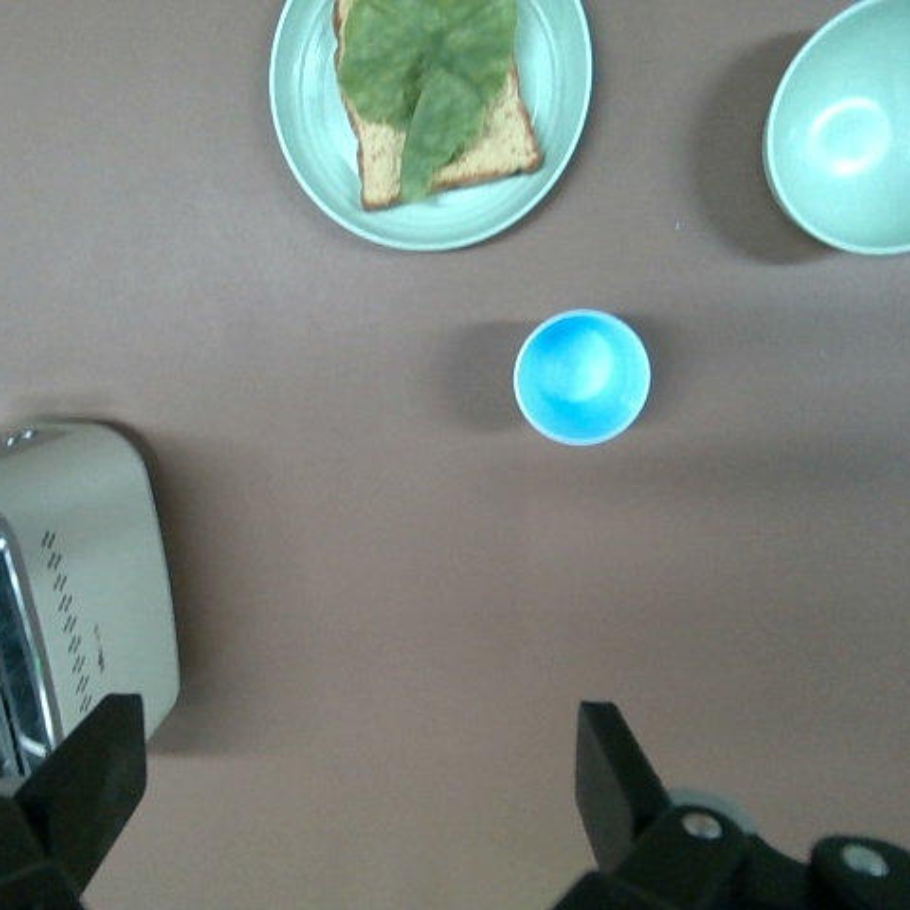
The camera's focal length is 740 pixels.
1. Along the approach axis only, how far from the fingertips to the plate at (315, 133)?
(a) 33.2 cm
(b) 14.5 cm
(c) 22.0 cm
a
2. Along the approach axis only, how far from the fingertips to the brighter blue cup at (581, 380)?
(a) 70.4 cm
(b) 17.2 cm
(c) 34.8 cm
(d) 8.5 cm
c
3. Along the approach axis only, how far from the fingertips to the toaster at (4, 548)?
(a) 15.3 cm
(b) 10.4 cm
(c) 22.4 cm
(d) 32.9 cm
c
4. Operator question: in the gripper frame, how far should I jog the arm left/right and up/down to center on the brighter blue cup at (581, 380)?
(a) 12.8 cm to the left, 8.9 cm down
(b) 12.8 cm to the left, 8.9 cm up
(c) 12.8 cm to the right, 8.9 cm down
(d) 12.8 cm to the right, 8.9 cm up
d
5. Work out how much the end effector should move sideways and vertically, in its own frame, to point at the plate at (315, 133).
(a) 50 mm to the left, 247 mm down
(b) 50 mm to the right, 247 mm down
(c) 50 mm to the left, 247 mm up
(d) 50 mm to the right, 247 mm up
c
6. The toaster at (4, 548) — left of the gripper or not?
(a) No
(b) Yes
b
